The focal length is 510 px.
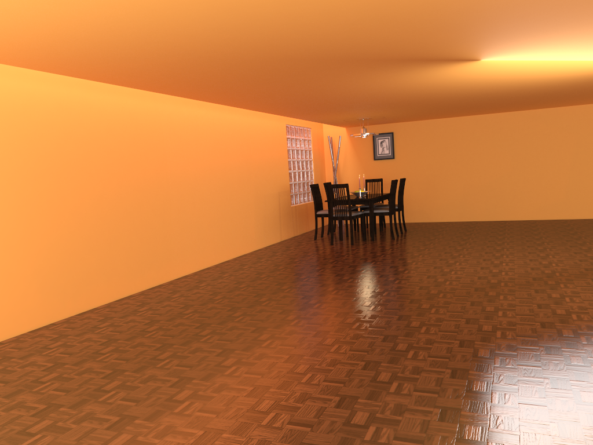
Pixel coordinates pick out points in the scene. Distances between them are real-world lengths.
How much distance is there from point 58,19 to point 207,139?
3.48 m

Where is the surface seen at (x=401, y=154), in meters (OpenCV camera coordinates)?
(1.80, -1.15, 8.78)

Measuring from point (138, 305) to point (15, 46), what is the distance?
2190 mm

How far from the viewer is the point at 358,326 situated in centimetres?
322

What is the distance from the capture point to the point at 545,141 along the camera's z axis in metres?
7.92

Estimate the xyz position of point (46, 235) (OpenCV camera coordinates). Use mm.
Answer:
(-1816, 95, 3733)

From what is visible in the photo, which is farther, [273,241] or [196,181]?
[273,241]

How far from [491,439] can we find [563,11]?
212cm

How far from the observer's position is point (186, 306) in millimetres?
3995

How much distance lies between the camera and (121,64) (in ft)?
10.4

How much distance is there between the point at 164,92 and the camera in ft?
14.1

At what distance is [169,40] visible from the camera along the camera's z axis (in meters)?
2.69

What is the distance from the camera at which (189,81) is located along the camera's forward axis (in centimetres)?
386

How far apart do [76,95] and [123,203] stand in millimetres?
969

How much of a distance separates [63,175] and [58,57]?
3.97 ft

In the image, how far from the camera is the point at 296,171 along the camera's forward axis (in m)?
8.15

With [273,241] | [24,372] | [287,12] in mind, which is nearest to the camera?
[287,12]

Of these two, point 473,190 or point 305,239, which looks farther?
point 473,190

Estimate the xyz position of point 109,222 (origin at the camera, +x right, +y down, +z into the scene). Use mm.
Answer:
(-1573, 2, 4312)

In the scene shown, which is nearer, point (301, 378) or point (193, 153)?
point (301, 378)

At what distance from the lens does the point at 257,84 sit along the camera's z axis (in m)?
4.17

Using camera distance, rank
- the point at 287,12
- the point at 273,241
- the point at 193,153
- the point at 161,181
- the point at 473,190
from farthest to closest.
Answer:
the point at 473,190 > the point at 273,241 > the point at 193,153 > the point at 161,181 > the point at 287,12

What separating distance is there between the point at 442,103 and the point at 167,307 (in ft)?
13.8
